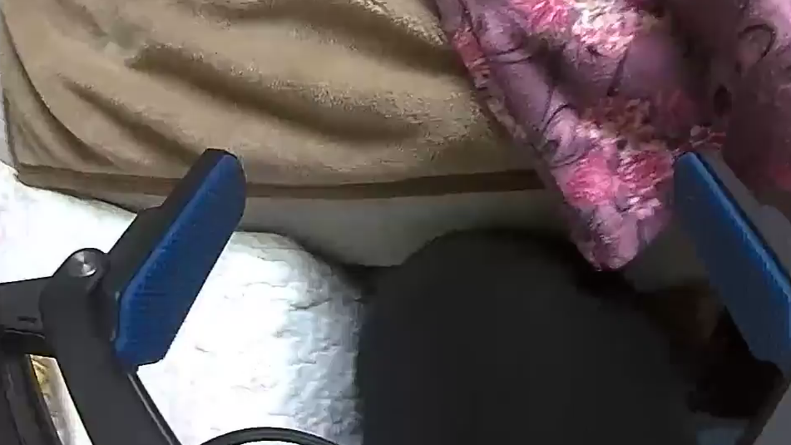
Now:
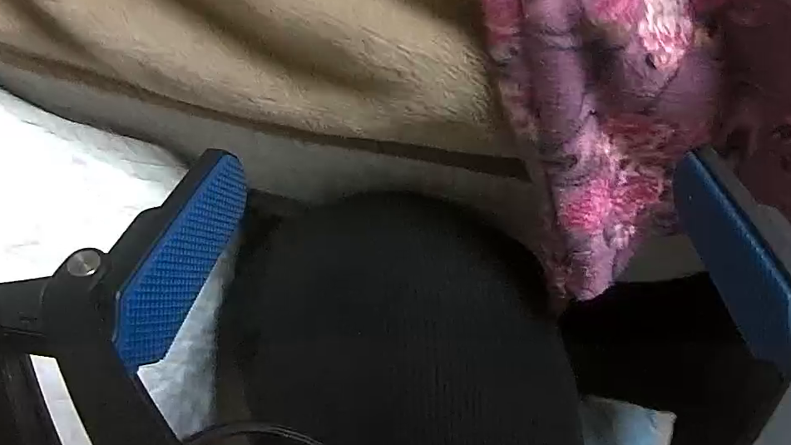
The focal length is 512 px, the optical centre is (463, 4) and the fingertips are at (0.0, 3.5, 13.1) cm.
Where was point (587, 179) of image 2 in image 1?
[575, 158]
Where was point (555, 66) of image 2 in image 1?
[513, 76]
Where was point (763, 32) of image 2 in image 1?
out of view
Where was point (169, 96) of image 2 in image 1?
[273, 182]
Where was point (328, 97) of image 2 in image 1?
[378, 150]
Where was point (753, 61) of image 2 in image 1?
[703, 24]
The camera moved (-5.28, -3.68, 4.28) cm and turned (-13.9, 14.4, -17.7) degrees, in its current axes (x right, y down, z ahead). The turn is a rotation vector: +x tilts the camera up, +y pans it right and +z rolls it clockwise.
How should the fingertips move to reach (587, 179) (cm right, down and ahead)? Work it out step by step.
Same point in image 1: (575, 158)
Lens distortion: small
Without the rotation = (575, 158) rotated by (13.9, -14.4, 17.7) degrees = (414, 35)
Shift in x = 414 - 587 = -173 px
Pixels from centre = 414 - 463 = -49 px
Depth = (focal length × move right - pixels from centre × move ahead) / shift = (512 × (-5.28) - (-49) × 4.28) / (-173) = (-2703.36 - (-209.72)) / (-173) = -2493.64 / (-173) = 14.4 cm
Right of the camera ≈ 3.7 cm
Down from the camera ≈ 5.3 cm
From the fingertips = (right, down, depth) - fingertips = (3.7, 5.3, 14.4) - (0.0, 3.5, 13.1) = (3.7, 1.8, 1.3) cm
Between the fingers? no
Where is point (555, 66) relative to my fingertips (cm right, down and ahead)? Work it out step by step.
Same point in image 1: (513, 76)
Lens distortion: small
Without the rotation = (513, 76) rotated by (13.9, -14.4, 17.7) degrees = (380, -56)
Shift in x = 380 - 555 = -175 px
Pixels from centre = 380 - 463 = -83 px
Depth = (focal length × move right - pixels from centre × move ahead) / shift = (512 × (-5.28) - (-83) × 4.28) / (-175) = (-2703.36 - (-355.24)) / (-175) = -2348.12 / (-175) = 13.4 cm
Right of the camera = (x - centre x) × depth / focal length = (555 - 463) × 13.4 / 512 = 2.4 cm
Down from the camera = (y - centre y) × depth / focal length = (66 - 4) × 13.4 / 512 = 1.6 cm
From the fingertips = (right, down, depth) - fingertips = (2.4, 1.6, 13.4) - (0.0, 3.5, 13.1) = (2.4, -1.9, 0.3) cm
Between the fingers? maybe
